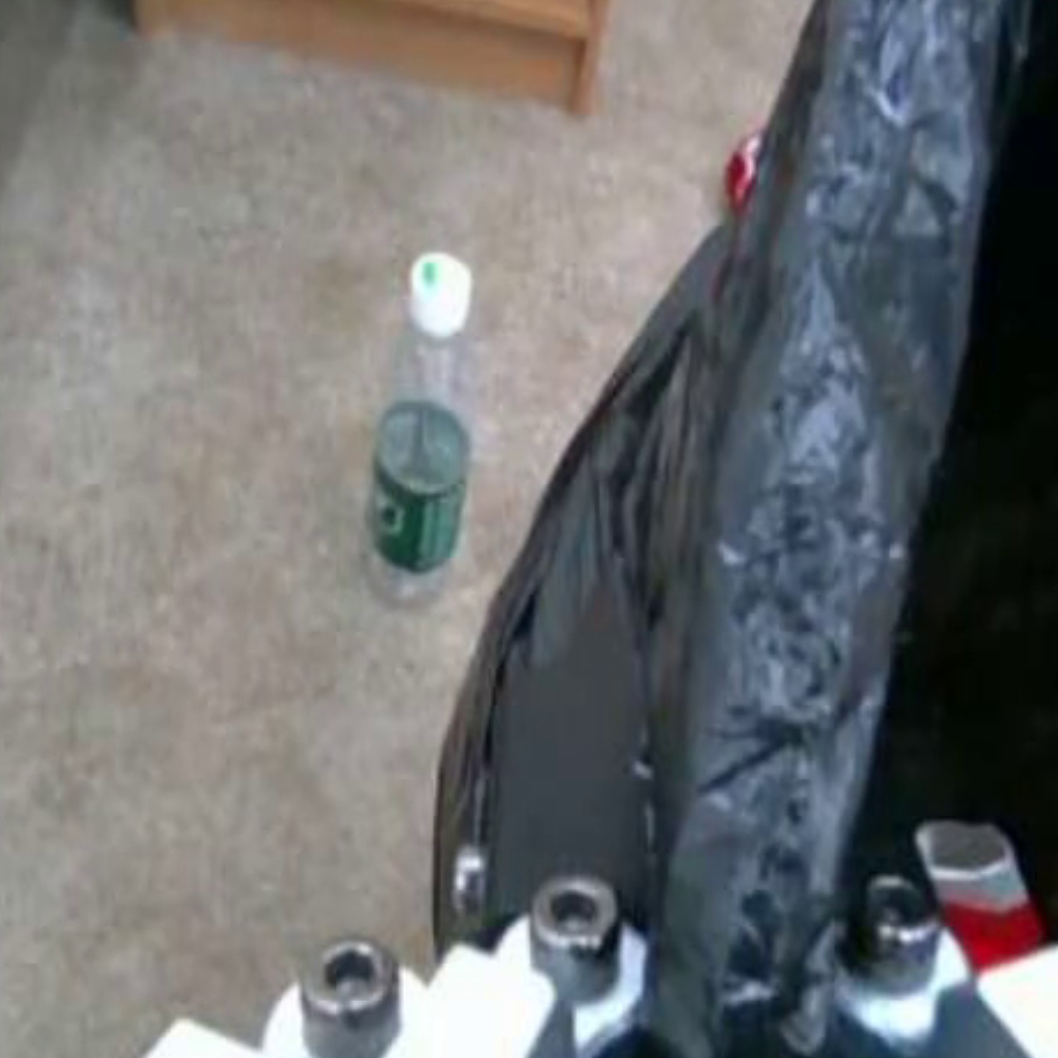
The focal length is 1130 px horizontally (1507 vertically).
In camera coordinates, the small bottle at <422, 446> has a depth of 65 cm.
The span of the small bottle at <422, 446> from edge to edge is 5 cm.
